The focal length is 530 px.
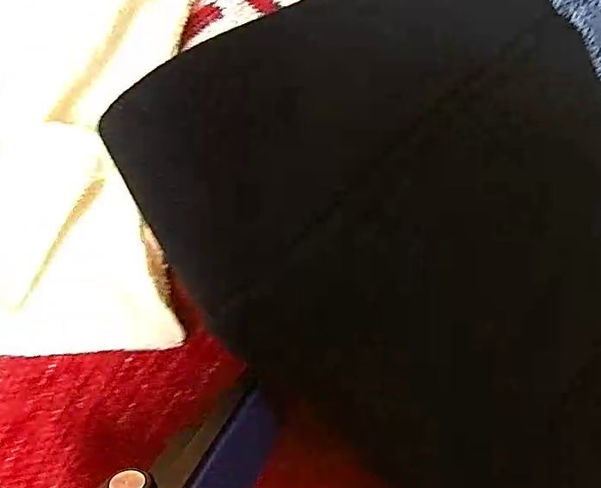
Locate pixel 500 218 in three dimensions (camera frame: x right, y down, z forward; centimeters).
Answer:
(5.5, -0.7, 13.9)

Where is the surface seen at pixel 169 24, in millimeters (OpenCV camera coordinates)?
(-36, -54, 126)

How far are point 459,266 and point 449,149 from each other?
3.1 centimetres

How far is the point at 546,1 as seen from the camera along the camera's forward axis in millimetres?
153

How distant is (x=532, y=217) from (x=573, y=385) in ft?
0.173

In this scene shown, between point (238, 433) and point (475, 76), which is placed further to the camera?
point (475, 76)

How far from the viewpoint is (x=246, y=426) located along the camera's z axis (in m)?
0.104

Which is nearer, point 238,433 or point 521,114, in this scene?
point 238,433

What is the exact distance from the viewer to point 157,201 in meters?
0.116

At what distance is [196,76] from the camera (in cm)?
12.1

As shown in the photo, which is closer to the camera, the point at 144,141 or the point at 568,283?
the point at 144,141

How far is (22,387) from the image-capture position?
10.9 centimetres

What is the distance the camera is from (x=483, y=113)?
14.0 cm

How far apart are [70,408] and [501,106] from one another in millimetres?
140

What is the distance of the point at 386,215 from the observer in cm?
12.9

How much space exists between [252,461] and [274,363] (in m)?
0.024

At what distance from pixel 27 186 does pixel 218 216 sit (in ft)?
0.151

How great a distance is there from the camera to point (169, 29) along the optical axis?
0.126 metres

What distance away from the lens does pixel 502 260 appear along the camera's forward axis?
0.137m

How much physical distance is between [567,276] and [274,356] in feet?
0.294

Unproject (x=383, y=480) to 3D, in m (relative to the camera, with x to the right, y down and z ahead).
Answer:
(0.019, 0.063, 0.131)
